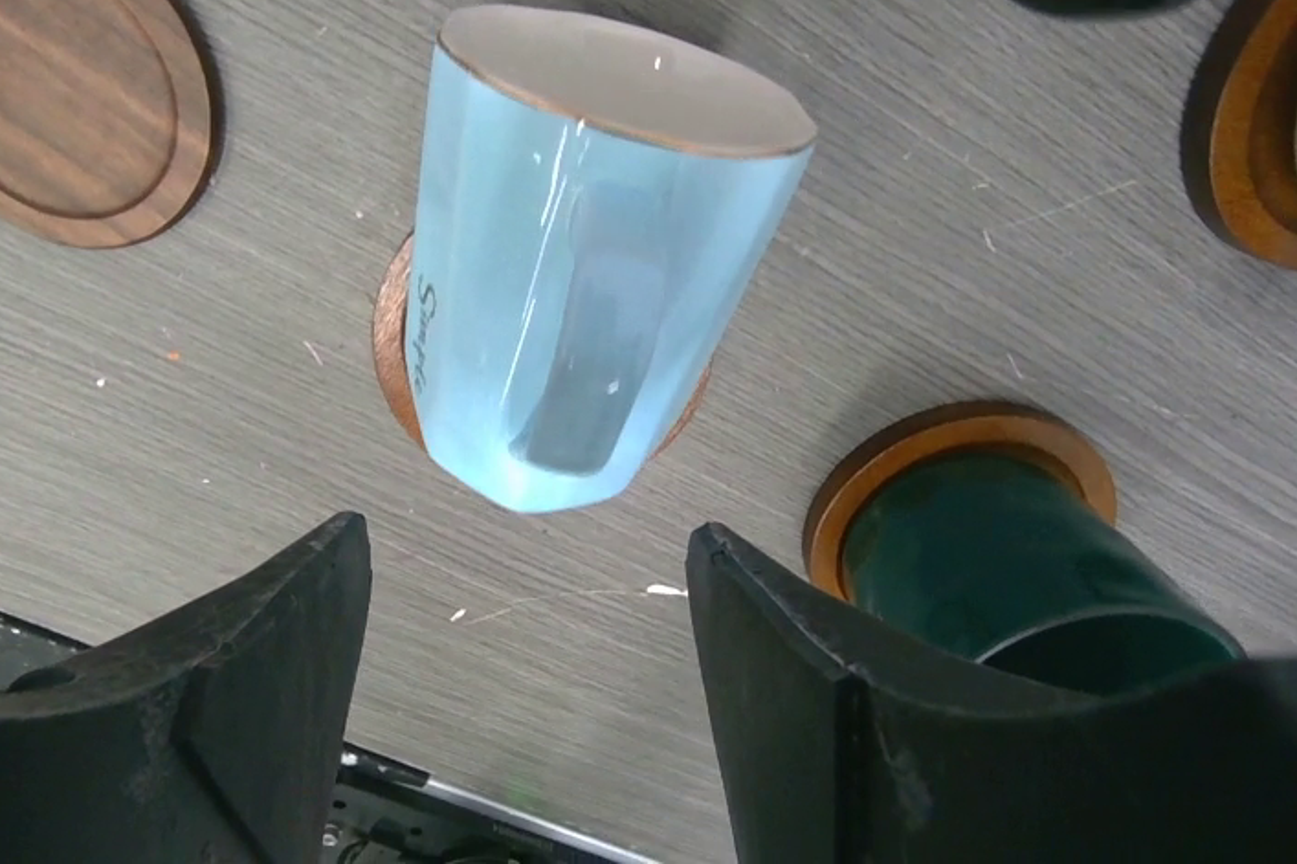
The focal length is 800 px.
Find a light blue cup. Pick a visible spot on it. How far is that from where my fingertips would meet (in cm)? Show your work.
Where the fingertips would meet: pixel (526, 530), depth ≈ 14.9 cm
Light blue cup: pixel (619, 149), depth ≈ 14.0 cm
Forward = object depth - fingertip depth = 14.0 - 14.9 = -0.9 cm
Right of the fingertips ≈ 1.6 cm
Down from the fingertips ≈ -6.8 cm
Distance = √(forward² + right² + down²) = √((-0.9)² + 1.6² + (-6.8)²) = 7.0 cm
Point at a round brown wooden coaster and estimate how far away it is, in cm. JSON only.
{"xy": [46, 74], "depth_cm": 22.0}
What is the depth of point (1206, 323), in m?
0.26
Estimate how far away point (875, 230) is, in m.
0.24
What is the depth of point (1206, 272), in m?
0.25
